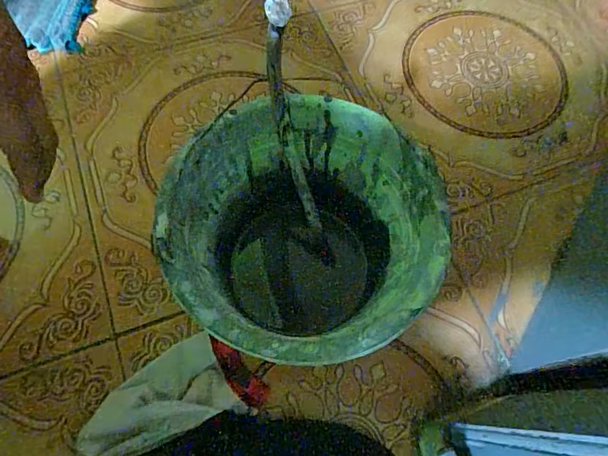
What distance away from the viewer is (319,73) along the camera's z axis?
63.3cm

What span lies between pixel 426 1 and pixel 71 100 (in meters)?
0.564

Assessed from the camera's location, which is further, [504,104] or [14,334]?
[504,104]

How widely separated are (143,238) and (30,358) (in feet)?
0.568

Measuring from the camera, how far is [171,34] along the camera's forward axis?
0.650m

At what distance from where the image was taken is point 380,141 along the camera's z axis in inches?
16.53

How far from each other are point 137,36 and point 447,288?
583 mm

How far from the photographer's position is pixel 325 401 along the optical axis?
44.9 cm

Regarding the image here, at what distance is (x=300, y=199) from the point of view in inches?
17.92

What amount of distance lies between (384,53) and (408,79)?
0.056 m

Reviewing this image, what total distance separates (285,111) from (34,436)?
1.345ft

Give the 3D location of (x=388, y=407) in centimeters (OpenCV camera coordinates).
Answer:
(9.1, 19.3, 45.0)

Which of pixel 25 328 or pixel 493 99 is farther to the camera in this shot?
pixel 493 99

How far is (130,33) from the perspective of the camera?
2.127 ft

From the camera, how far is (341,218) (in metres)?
0.467

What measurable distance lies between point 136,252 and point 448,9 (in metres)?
0.604

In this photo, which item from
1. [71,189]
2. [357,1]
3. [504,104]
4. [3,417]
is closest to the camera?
[3,417]

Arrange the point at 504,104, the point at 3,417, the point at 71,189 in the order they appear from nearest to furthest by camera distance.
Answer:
1. the point at 3,417
2. the point at 71,189
3. the point at 504,104

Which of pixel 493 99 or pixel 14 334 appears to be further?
pixel 493 99

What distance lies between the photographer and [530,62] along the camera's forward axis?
0.653 m

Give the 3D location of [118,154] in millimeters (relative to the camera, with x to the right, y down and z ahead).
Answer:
(-245, -97, 555)

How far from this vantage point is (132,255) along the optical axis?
0.500m

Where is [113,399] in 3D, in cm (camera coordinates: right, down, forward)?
(-19.8, 17.8, 43.5)
